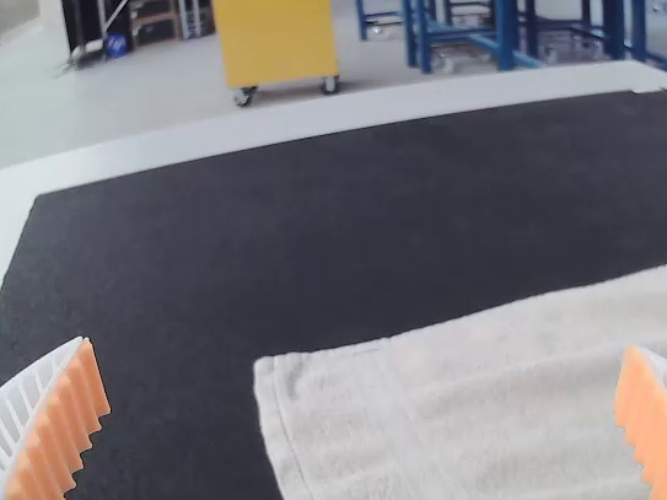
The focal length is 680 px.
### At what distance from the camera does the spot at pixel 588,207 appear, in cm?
62.0 cm

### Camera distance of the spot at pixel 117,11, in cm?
575.1 cm

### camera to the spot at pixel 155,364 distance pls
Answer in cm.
47.2 cm

